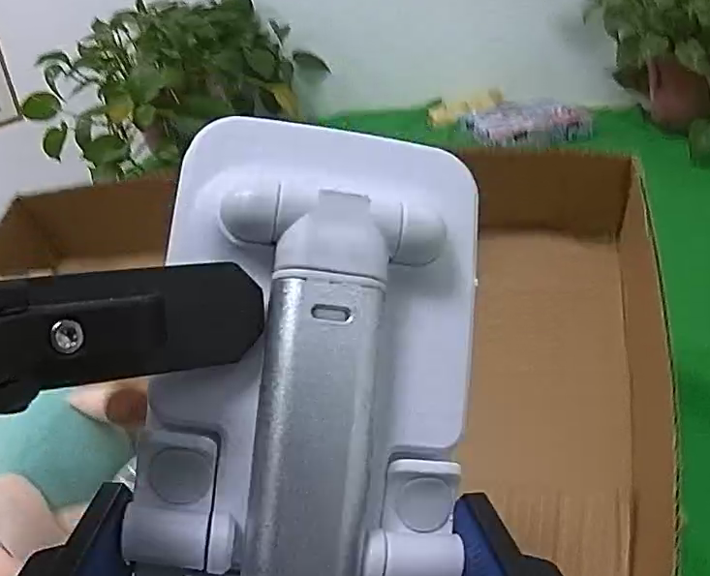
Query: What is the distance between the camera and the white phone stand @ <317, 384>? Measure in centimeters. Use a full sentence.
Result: Judging by eye, the white phone stand @ <317, 384> is 10.9 cm from the camera.
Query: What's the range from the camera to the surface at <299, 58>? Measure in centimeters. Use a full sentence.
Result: The camera is separated from the surface at <299, 58> by 131.7 cm.
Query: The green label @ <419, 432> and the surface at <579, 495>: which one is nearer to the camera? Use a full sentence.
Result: The camera can't see the green label from here.
